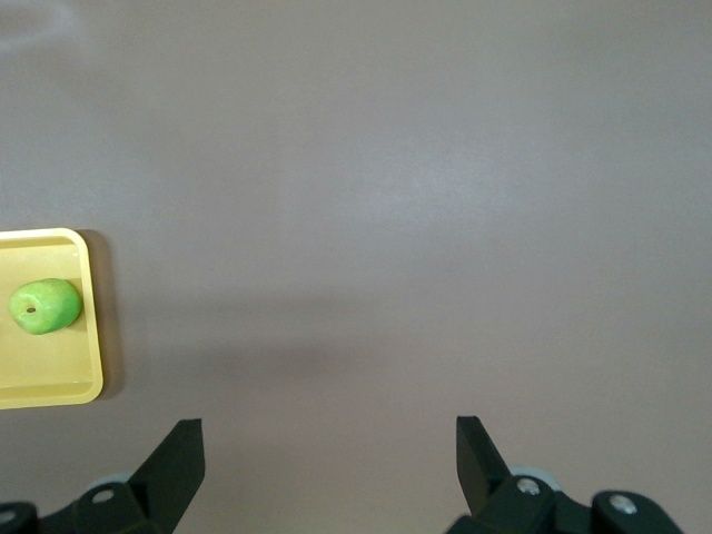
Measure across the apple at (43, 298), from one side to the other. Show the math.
Real size ≈ 7.3 cm
Edge pixels: (38, 281), (53, 331)
Size in pixels = √((53 − 38)² + (331 − 281)²) = 52 px
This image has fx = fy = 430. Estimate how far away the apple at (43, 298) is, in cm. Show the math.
Distance from the camera = focal length × real size / size in pixels = 430 × 7.3 / 52 = 60.4 cm
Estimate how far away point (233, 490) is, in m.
0.682
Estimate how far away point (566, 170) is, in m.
0.629
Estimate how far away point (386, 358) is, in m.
0.658
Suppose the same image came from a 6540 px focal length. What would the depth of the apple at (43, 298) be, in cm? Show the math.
Distance from the camera = focal length × real size / size in pixels = 6540 × 7.3 / 52 = 918.1 cm
